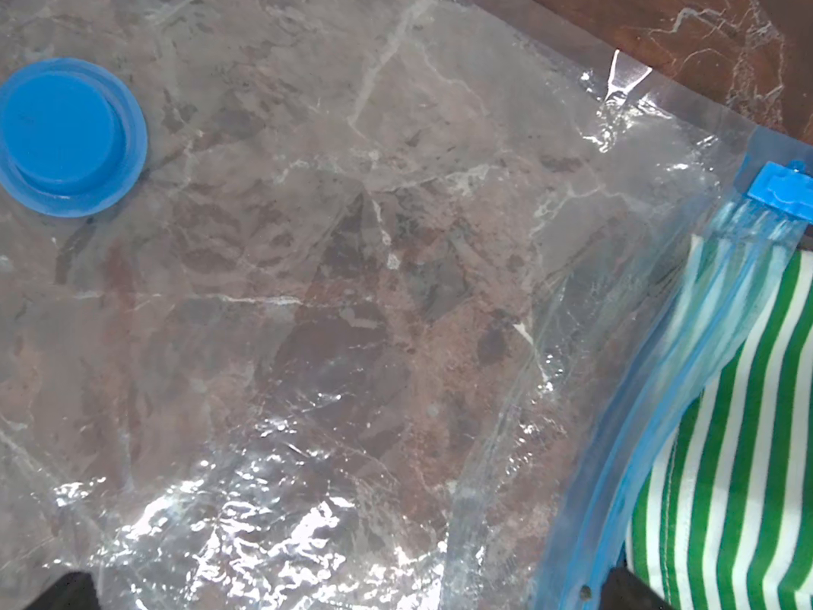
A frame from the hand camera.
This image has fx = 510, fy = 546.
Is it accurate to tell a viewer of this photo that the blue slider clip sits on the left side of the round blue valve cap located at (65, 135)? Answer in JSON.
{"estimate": "no"}
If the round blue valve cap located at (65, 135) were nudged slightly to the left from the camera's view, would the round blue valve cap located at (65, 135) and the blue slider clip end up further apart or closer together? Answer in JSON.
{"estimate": "further apart"}
